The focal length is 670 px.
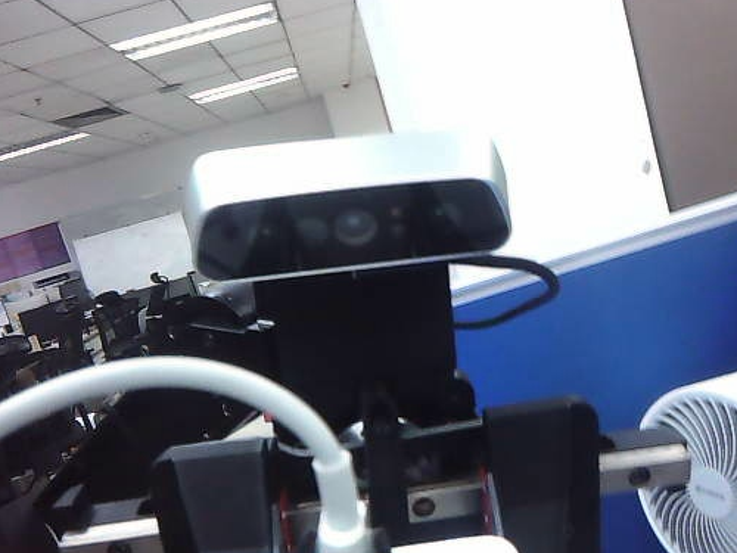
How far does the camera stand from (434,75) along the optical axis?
6.566 ft

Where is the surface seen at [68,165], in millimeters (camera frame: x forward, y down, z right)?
(6299, -1003, -2718)

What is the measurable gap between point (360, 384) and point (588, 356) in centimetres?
57.6

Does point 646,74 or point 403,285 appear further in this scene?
point 646,74

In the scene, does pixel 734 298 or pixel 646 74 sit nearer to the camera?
pixel 734 298

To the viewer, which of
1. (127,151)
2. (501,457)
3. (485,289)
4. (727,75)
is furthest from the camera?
(127,151)

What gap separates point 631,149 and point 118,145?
5.339 meters

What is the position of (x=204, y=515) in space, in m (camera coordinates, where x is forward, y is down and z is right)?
(0.164, 0.057, -0.039)

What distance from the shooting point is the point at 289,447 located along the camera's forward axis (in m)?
0.188

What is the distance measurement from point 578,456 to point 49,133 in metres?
6.888

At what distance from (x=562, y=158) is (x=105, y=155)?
527.8cm

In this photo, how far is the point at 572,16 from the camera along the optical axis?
1.960m

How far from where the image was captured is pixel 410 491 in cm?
18.0

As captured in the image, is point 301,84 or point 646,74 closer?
point 646,74

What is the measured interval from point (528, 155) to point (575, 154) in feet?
0.470

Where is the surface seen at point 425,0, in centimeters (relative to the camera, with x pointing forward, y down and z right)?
(197.8, -81.0, 16.8)

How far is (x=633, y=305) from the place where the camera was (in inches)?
28.22

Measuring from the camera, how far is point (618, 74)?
1974 millimetres

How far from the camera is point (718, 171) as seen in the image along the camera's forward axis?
6.520ft

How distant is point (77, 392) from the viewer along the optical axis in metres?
0.094

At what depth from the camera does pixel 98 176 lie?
20.624 feet

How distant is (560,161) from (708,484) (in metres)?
1.536

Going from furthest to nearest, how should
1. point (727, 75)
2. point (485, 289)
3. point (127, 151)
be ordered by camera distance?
point (127, 151) → point (727, 75) → point (485, 289)
